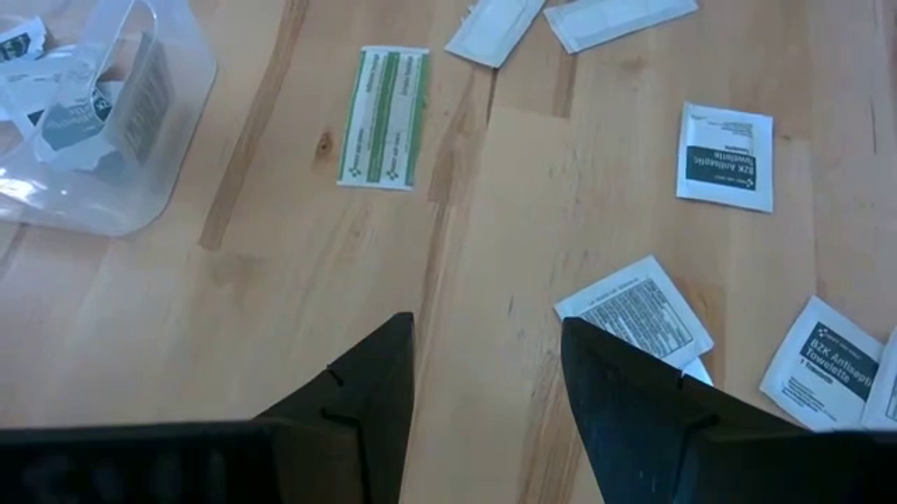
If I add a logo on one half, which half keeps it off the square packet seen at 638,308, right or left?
left
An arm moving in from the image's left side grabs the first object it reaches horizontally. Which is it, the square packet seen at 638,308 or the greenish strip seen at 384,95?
the greenish strip
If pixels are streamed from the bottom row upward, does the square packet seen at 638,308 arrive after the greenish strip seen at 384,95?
no
